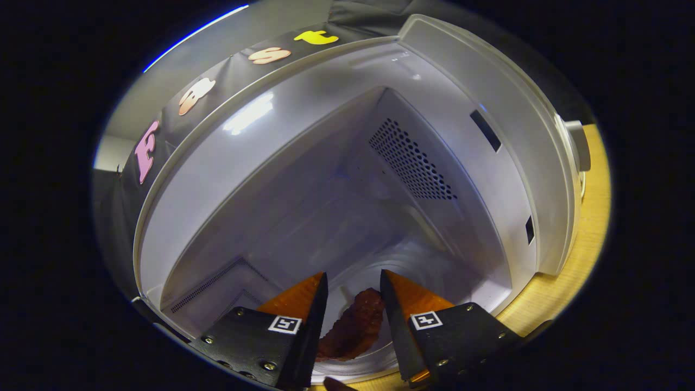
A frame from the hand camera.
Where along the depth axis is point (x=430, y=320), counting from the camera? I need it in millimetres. 57 mm, roughly.
